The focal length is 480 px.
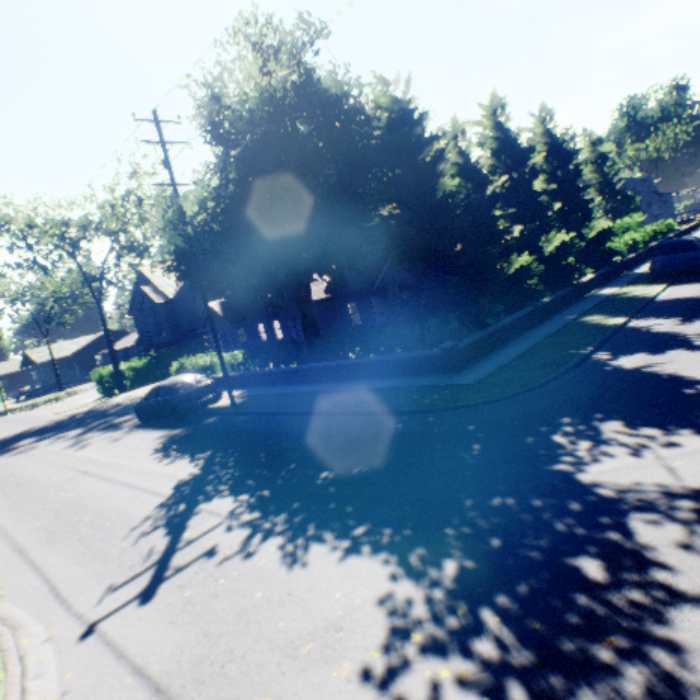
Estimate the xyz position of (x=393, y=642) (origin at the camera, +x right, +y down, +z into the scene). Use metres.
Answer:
(0.40, 2.82, 5.09)

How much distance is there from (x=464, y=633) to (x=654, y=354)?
1008cm

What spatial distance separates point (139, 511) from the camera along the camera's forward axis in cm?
1037

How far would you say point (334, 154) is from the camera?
1968 centimetres

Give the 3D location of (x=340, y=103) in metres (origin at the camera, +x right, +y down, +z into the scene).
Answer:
(-0.42, -10.91, 20.21)

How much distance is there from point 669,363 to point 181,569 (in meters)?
10.9

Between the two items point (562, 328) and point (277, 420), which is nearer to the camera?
point (277, 420)

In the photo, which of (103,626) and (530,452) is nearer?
(103,626)

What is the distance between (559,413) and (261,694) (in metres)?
7.47

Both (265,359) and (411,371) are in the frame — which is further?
(265,359)

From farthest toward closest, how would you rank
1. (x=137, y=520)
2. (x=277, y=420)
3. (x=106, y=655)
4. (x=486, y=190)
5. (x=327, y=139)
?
(x=486, y=190)
(x=327, y=139)
(x=277, y=420)
(x=137, y=520)
(x=106, y=655)

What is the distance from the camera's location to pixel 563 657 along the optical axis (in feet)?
14.8

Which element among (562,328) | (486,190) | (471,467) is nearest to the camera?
(471,467)

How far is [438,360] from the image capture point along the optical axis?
15.7m

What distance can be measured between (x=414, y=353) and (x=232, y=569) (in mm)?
10424

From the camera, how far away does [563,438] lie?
8812 mm

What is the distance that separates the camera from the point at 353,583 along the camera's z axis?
617cm

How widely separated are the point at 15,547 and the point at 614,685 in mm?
10912

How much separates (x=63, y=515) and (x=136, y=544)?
3845 mm

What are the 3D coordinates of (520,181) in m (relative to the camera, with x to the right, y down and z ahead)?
(8.12, -8.23, 23.24)

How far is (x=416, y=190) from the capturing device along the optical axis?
1698 centimetres

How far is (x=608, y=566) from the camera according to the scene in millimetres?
5472

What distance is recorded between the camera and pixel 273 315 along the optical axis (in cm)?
3644
